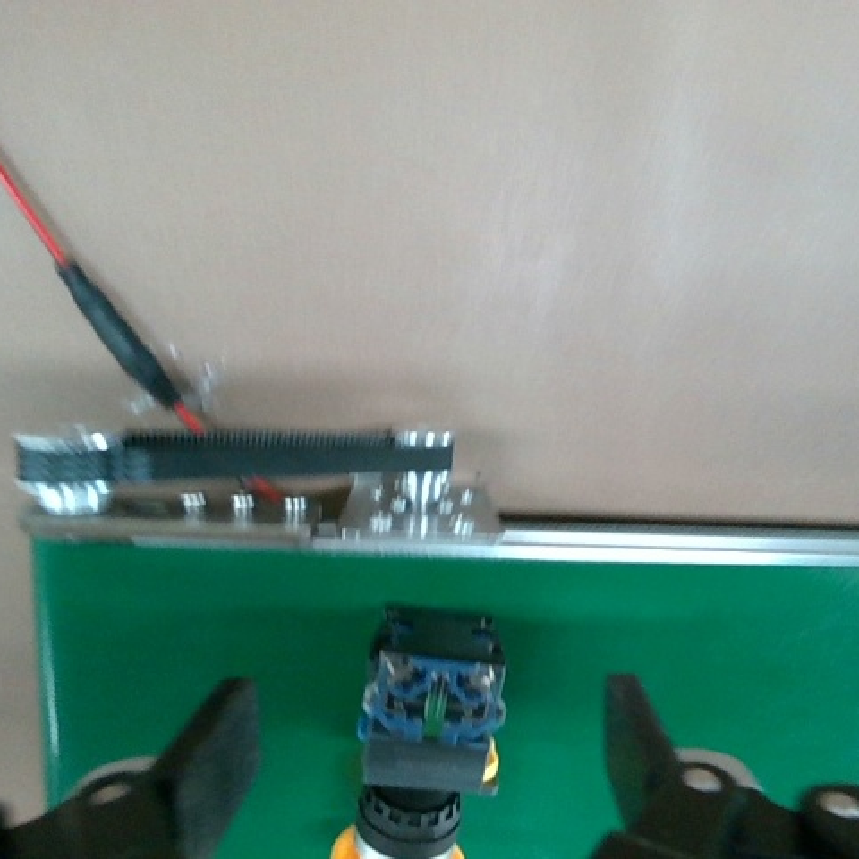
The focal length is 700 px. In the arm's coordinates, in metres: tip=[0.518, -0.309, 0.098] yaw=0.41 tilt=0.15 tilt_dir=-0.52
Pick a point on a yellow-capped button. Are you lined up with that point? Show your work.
Yellow-capped button: at (432, 707)
Spot straight below the gripper: (431, 670)
Offset right in the picture ~ 0.000 m
Offset up in the picture ~ -0.008 m
Picture right, in the arm's axes = (cos(yaw), sin(yaw)) = (cos(0.41), sin(0.41)) = (0.917, 0.399)
Picture up, in the arm's axes = (-sin(yaw), cos(yaw)) = (-0.399, 0.917)
Move = offset right * picture right + offset up * picture up = 0.000 * (0.917, 0.399) + (-0.008) * (-0.399, 0.917) = (0.003, -0.007) m
Target = tip + move = (0.518, -0.309) + (0.003, -0.007) = (0.521, -0.316) m
Distance to move = sqrt(0.003**2 + (-0.007)**2) = 0.008 m
Lined up (within 0.02 m)? 0.008 < 0.02, so yes
